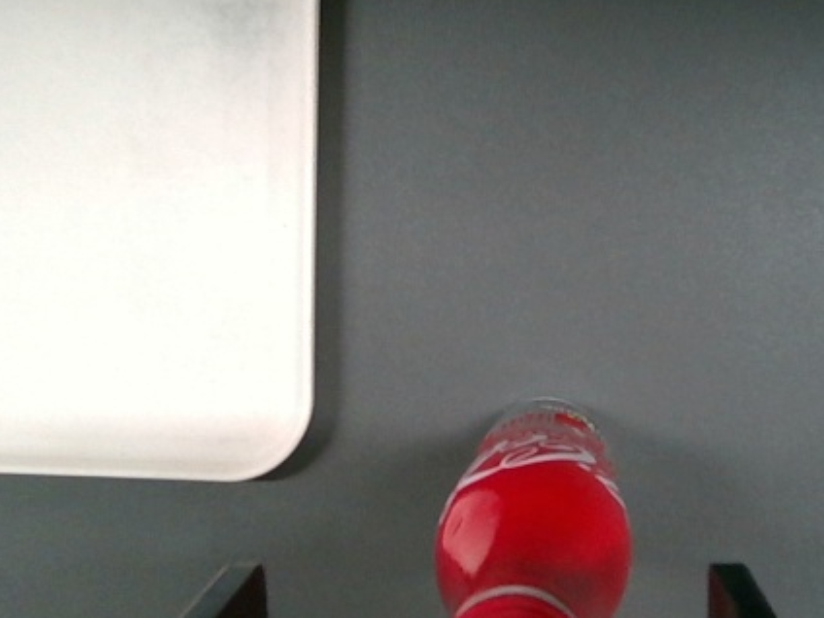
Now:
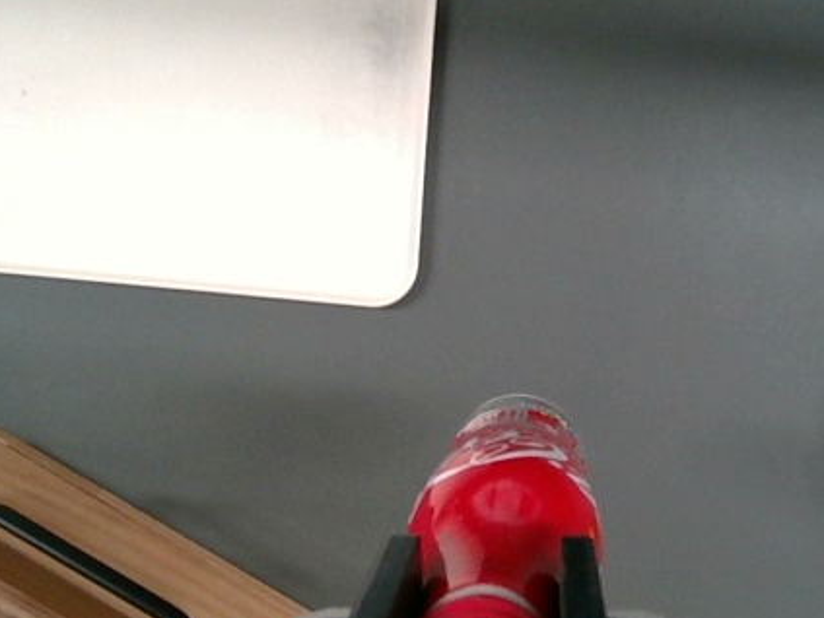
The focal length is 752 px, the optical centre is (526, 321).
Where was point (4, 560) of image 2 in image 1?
out of view
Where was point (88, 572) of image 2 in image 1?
out of view
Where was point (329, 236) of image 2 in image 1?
[151, 352]
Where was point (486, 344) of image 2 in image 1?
hidden
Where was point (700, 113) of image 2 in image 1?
[822, 83]
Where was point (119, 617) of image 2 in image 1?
out of view
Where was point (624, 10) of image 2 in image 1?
out of view
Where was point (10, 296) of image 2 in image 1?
out of view
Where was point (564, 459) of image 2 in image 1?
moved
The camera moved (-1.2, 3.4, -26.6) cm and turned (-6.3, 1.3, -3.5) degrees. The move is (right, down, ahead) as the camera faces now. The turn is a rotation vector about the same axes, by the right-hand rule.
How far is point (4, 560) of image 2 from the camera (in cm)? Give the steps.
Match in image 1: out of view, so can't triangulate
Estimated depth ≈ 46.7 cm
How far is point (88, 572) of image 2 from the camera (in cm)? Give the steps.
Match in image 1: out of view, so can't triangulate
Estimated depth ≈ 47.1 cm
